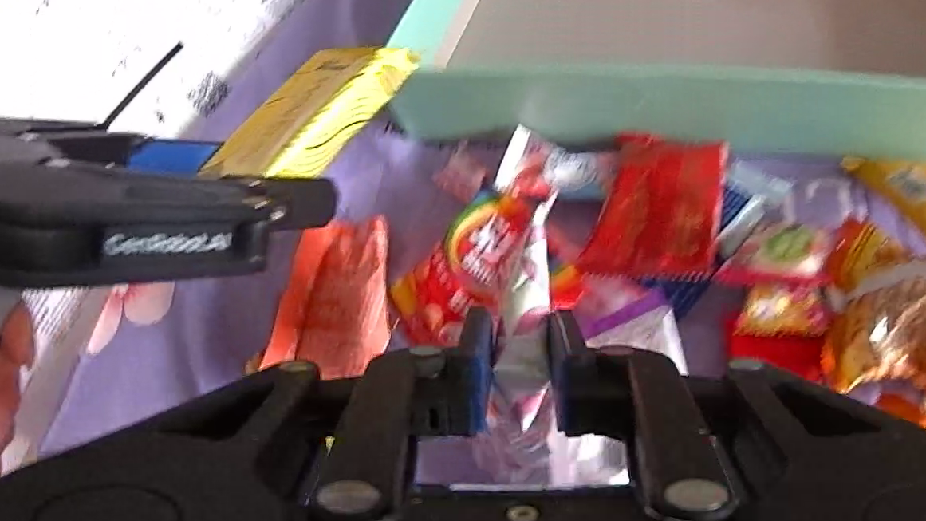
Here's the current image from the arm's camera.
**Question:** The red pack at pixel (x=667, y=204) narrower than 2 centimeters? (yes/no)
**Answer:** No.

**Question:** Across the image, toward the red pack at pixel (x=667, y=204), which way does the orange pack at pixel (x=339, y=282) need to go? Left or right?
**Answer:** Right.

